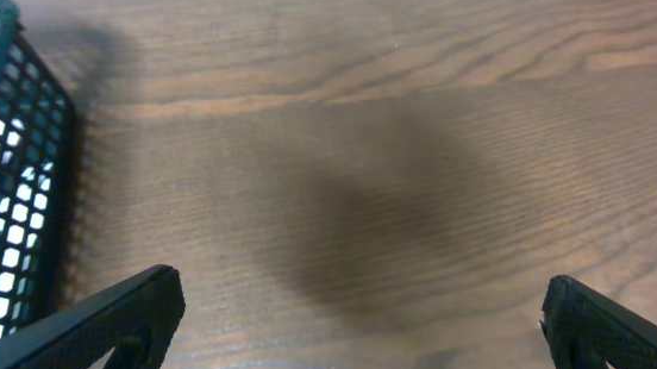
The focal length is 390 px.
Q: Sideways distance, fingertips to the black basket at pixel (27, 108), in millimetres? No need to be exact. Leave out the unit. Use signs: + is left.
A: 198
Q: Quick check: fingertips to the black basket, along the approach axis, how far, in millimetres? No need to be exact. Leave out the unit.
A: 146
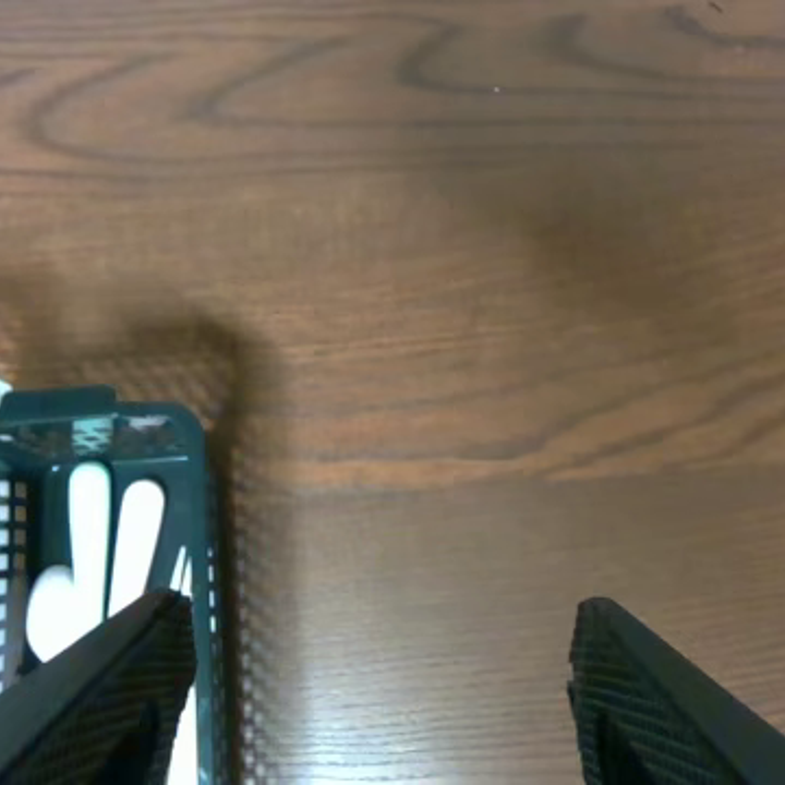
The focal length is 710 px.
Q: Sideways distance, fingertips to the white plastic utensil handle at pixel (145, 500), in millimetres? No need to be exact. Leave out the unit. Positive means left.
A: 128
Q: Quick check: fingertips to the white plastic utensil handle at pixel (145, 500), along the approach axis, how far, in millimetres? No need to be exact. Leave out the unit.
A: 251
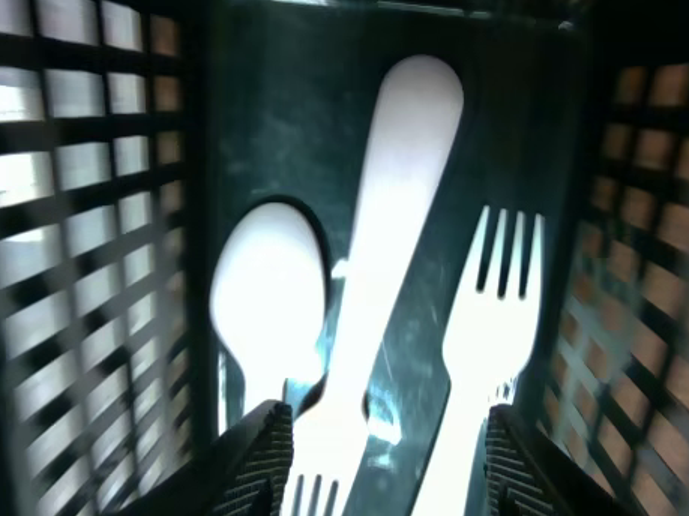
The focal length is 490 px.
Q: Sideways distance, fingertips to the white plastic utensil handle at pixel (418, 108), in millimetres? No need to be exact. Leave out the unit. Count left as positive.
A: -8
Q: Quick check: fingertips to the fork at pixel (491, 324), along the approach axis, how far, in millimetres? No need to be exact. Leave out the unit.
A: 54
